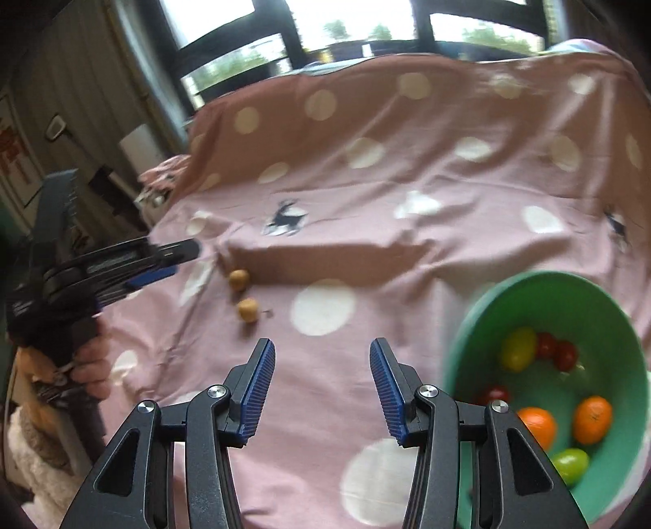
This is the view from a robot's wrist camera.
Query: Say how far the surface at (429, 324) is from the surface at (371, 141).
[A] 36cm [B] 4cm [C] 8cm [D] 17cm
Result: [A] 36cm
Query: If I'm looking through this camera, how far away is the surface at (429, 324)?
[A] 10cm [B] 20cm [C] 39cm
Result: [B] 20cm
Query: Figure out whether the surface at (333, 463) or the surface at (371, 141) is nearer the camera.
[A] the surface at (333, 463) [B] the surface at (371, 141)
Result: [A] the surface at (333, 463)
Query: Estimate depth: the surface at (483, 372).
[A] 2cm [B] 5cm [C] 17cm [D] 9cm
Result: [C] 17cm
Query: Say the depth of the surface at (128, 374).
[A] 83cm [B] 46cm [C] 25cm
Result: [C] 25cm
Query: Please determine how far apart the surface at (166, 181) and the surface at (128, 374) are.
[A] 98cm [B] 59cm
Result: [B] 59cm
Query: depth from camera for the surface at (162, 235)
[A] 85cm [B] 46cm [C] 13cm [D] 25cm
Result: [B] 46cm
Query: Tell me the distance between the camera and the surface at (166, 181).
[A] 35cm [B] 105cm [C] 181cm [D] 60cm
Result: [D] 60cm
